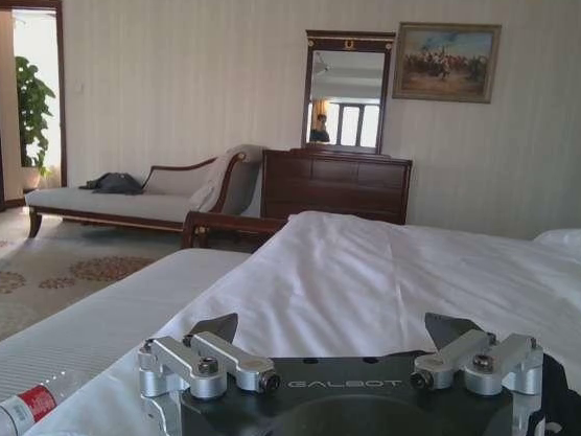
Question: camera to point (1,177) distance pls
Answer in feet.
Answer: 14.5

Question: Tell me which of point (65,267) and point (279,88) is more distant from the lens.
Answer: point (279,88)

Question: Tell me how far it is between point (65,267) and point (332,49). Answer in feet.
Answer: 8.8

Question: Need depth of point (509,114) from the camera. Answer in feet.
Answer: 11.0

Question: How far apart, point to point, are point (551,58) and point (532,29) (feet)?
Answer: 0.9

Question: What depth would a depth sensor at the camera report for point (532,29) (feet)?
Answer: 10.6

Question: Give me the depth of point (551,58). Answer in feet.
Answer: 10.6

